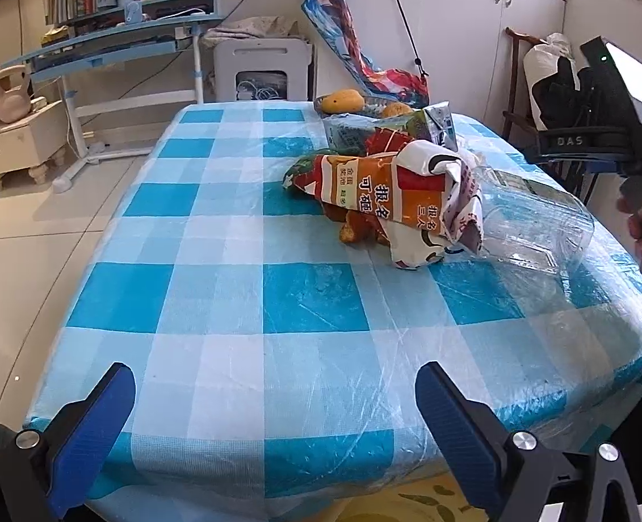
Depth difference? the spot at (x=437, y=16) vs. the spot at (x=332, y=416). 929 millimeters
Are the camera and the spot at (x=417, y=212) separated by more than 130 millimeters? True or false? true
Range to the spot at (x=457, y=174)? 174 millimeters
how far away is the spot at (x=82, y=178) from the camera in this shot 1152 millimeters
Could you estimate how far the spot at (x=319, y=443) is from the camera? 126 millimeters
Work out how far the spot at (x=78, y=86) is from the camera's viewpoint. 1161 millimeters
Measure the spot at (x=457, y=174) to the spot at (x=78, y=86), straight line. 1697 millimeters
